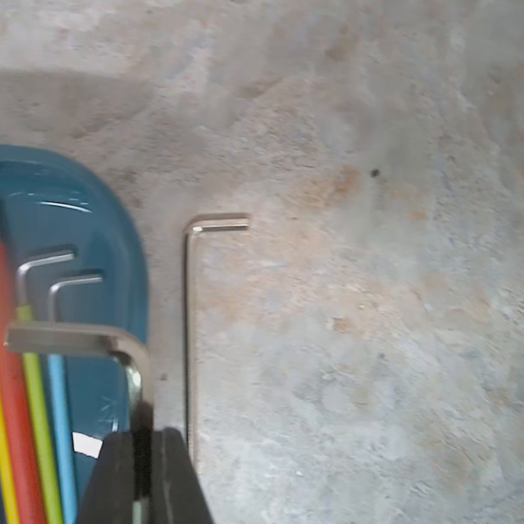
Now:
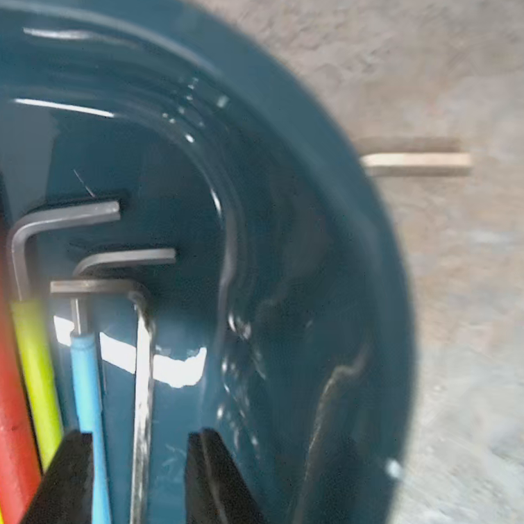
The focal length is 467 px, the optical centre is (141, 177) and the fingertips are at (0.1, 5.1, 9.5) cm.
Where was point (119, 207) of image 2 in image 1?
[72, 253]
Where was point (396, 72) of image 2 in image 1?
[210, 181]
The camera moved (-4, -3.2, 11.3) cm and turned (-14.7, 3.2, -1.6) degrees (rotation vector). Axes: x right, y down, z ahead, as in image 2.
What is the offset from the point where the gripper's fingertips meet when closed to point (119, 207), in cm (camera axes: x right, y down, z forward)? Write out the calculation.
Match in image 1: (72, 253)
Lens distortion: small, but non-square pixels can throw off triangulation
Depth ≈ 12.3 cm
Right of the camera = (x − centre x) × depth / focal length = (119 − 141) × 12.3 / 467 = -0.6 cm
Down from the camera = (y − centre y) × depth / focal length = (207 − 177) × 12.3 / 467 = 0.8 cm
Offset = (right, down, depth) − fingertips = (-0.6, 0.8, 12.3) − (0.1, 5.1, 9.5) = (-0.7, -4.3, 2.8) cm
Between the fingers? no
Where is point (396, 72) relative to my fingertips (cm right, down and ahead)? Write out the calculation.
Match in image 1: (210, 181)
Lens distortion: small
Without the rotation = (210, 181) rotated by (14.7, -3.2, 1.6) degrees = (187, 61)
Disparity in x = 187 − 396 = -209 px
Pixels from centre = 187 − 141 = 46 px
Depth = (focal length × move right − pixels from centre × move ahead) / disparity = (467 × (-4) − 46 × 11.3) / (-209) = (-1868 − 519.8) / (-209) = -2387.8 / (-209) = 11.4 cm
Right of the camera ≈ 6.2 cm
Down from the camera ≈ -2.4 cm
Offset = (right, down, depth) − fingertips = (6.2, -2.4, 11.4) − (0.1, 5.1, 9.5) = (6.1, -7.5, 1.9) cm
Between the fingers? no
